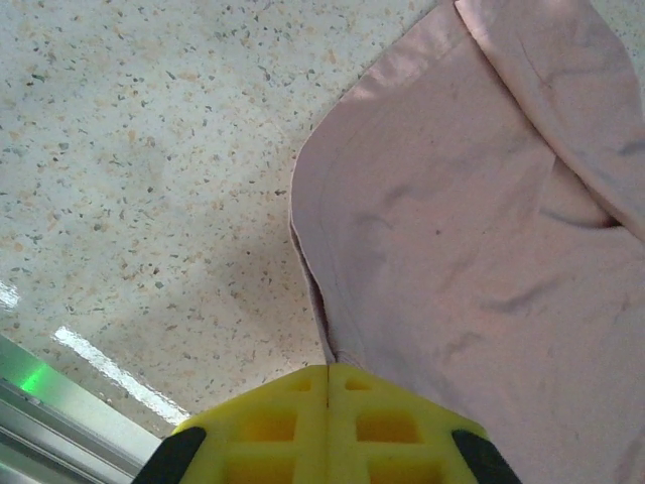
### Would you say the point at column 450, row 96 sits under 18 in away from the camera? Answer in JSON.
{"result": true}

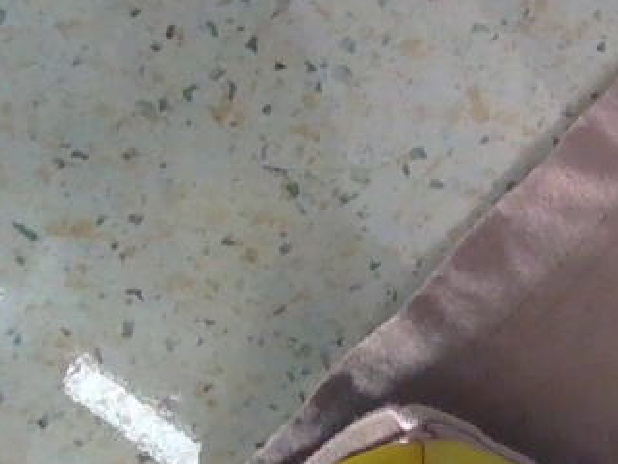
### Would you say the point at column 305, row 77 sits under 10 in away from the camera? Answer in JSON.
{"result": true}

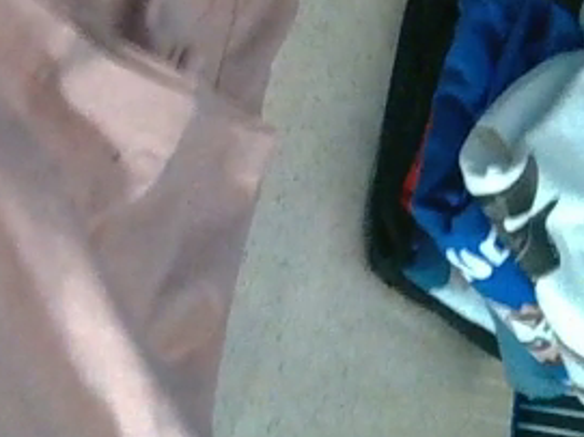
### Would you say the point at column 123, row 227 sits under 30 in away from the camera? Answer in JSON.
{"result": true}

